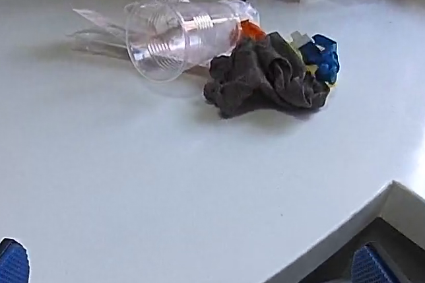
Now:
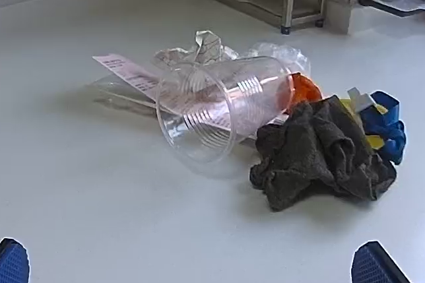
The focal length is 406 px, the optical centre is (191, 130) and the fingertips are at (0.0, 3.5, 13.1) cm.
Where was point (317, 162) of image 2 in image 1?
[257, 74]
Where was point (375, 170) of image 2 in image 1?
[308, 84]
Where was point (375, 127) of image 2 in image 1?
[313, 57]
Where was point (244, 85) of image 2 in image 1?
[198, 20]
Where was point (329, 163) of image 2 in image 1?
[268, 77]
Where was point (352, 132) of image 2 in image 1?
[288, 56]
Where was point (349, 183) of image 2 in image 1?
[285, 92]
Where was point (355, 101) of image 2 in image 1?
[296, 41]
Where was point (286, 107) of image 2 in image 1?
[235, 43]
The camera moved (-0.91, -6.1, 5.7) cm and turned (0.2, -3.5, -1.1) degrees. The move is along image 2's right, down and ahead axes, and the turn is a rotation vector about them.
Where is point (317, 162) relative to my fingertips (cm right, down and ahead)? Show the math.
Same point in image 1: (257, 74)
Lens distortion: small
Corrected for the turn = (257, 74) rotated by (-0.2, 3.5, 1.1) degrees = (284, 76)
Disparity in y = 76 − 162 = -86 px
Pixels from centre = 76 − 130 = -54 px
Depth = (focal length × move down − pixels from centre × move ahead) ÷ disparity = (406 × (-6.1) − (-54) × 5.7) ÷ (-86) = (-2476.6 − (-307.8)) ÷ (-86) = -2168.8 ÷ (-86) = 25.2 cm
Right of the camera ≈ 8.1 cm
Down from the camera ≈ 2.1 cm
Offset = (right, down, depth) − fingertips = (8.1, 2.1, 25.2) − (0.0, 3.5, 13.1) = (8.1, -1.4, 12.1) cm
Would the fingertips close on that exact spot? no
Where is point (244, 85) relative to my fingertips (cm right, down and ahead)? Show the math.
Same point in image 1: (198, 20)
Lens distortion: small
Corrected for the turn = (198, 20) rotated by (-0.2, 3.5, 1.1) degrees = (225, 22)
Disparity in y = 22 − 85 = -63 px
Pixels from centre = 22 − 130 = -108 px
Depth = (focal length × move down − pixels from centre × move ahead) ÷ disparity = (406 × (-6.1) − (-108) × 5.7) ÷ (-63) = (-2476.6 − (-615.6)) ÷ (-63) = -1861 ÷ (-63) = 29.5 cm
Right of the camera = (x − centre x) × depth ÷ focal length = (244 − 191) × 29.5 ÷ 406 = 3.9 cm
Down from the camera = (y − centre y) × depth ÷ focal length = (85 − 130) × 29.5 ÷ 406 = -3.3 cm
Offset = (right, down, depth) − fingertips = (3.9, -3.3, 29.5) − (0.0, 3.5, 13.1) = (3.9, -6.8, 16.4) cm
Would the fingertips close on that exact spot? no
